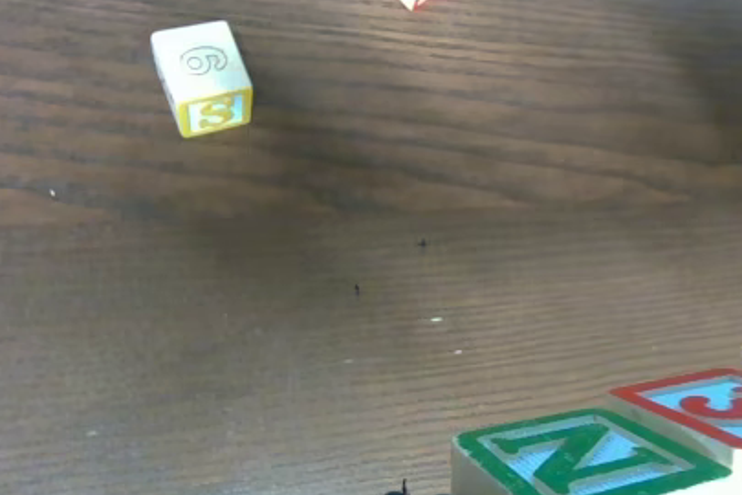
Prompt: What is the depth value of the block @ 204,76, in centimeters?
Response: 22.9 centimeters

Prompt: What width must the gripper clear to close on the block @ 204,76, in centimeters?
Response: 3.1 centimeters

